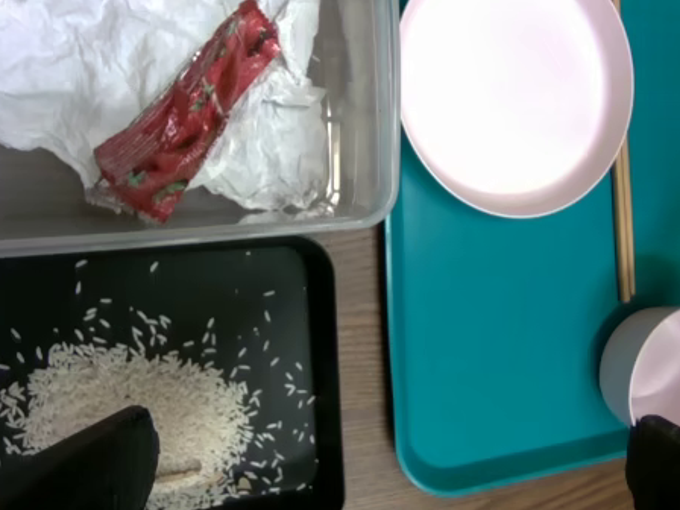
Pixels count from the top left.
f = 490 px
Operator: What is the distance between the camera and point column 603, row 369, in centimetres? Digits only.
Robot: 37.3
Operator: Please give distance of point column 565, row 371 from point column 61, row 460. Answer in centimetres. Digits only.
Robot: 38.1
Operator: Is point column 61, row 460 located more distant from the camera compared to point column 372, row 337? (Y/N)
Robot: N
Operator: Distance from camera to point column 422, row 322: does it exceed 70 centimeters? (Y/N)
Robot: N
Operator: Estimate depth: point column 548, row 266. Answer in centimetres. Digits only.
Robot: 36.6
Operator: Camera distance of point column 565, row 371, in centimetres? Digits only.
Robot: 37.8
Operator: Estimate the distance between the camera and point column 533, row 62. Answer in centimetres. Digits only.
Robot: 34.6
